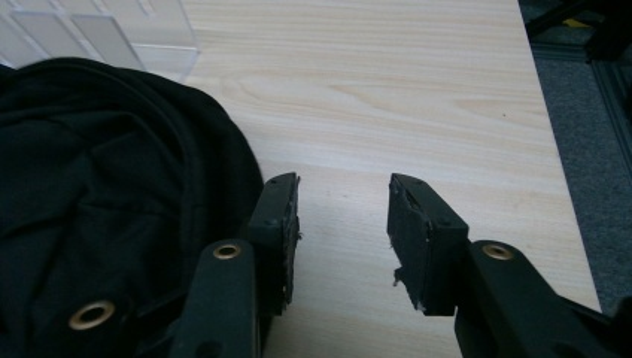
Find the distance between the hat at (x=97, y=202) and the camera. approximately 13.0cm
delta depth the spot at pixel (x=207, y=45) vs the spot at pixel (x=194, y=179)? approximately 14.5cm
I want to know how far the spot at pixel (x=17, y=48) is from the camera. approximately 20.4cm
